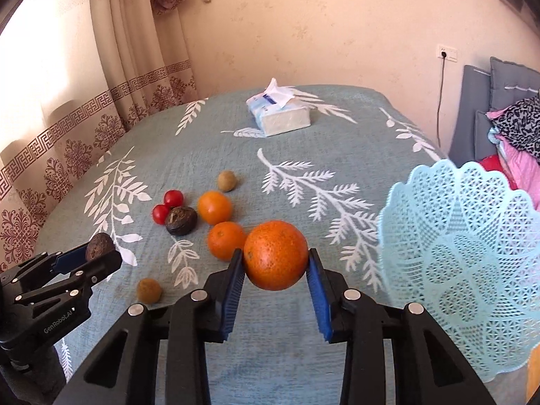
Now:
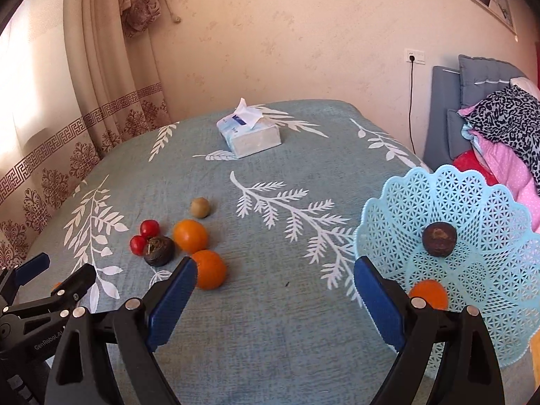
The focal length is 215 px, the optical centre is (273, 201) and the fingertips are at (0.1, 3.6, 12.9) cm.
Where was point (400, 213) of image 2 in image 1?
[424, 203]
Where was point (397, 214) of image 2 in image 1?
[421, 203]
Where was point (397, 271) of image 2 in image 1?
[416, 260]
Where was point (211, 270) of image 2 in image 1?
[232, 242]
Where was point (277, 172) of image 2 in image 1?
[305, 153]
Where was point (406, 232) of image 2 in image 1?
[428, 223]
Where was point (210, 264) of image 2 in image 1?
[232, 236]
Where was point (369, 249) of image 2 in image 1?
[392, 233]
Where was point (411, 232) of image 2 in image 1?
[433, 223]
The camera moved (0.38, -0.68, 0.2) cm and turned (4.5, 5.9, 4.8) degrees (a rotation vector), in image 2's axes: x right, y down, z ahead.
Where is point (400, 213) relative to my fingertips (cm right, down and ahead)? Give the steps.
Same point in image 1: (424, 203)
Lens distortion: too large to triangulate
Depth by eye ≈ 19.5 cm
Right of the camera ≈ 13.2 cm
Down from the camera ≈ 1.2 cm
Offset = (right, down, depth) − fingertips = (13.2, 1.2, 19.5) − (0.1, 3.6, 12.9) = (13.1, -2.4, 6.6) cm
Between the fingers? no
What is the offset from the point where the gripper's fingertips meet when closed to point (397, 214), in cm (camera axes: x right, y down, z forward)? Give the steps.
Same point in image 1: (421, 203)
Lens distortion: too large to triangulate
Depth by eye ≈ 19.3 cm
Right of the camera ≈ 12.6 cm
Down from the camera ≈ 1.3 cm
Offset = (right, down, depth) − fingertips = (12.6, 1.3, 19.3) − (0.1, 3.6, 12.9) = (12.5, -2.3, 6.4) cm
Between the fingers? no
